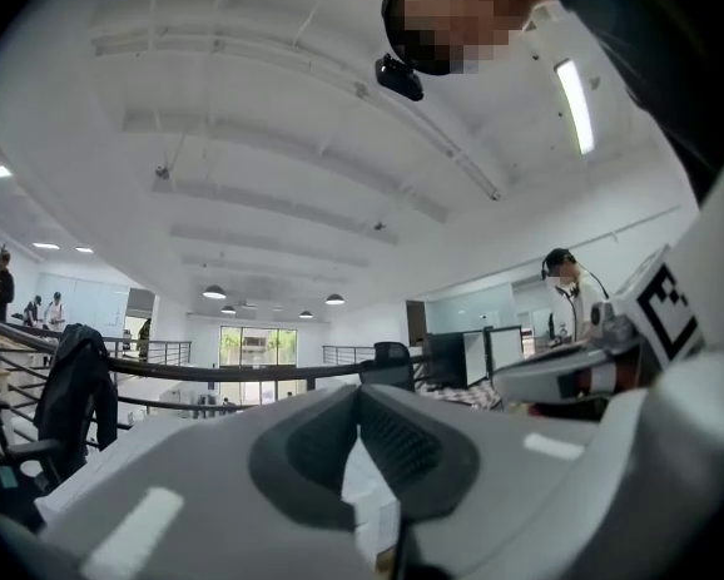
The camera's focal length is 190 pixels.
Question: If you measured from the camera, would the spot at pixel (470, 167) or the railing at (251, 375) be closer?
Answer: railing at (251, 375)

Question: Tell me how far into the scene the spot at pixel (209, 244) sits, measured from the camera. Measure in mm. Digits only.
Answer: 3356

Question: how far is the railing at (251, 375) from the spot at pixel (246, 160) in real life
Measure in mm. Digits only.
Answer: 2650

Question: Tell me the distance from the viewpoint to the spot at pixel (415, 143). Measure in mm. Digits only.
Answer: 2030

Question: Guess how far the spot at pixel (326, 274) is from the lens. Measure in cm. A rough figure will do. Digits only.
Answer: 538

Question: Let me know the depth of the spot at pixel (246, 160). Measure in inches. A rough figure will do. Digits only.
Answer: 79

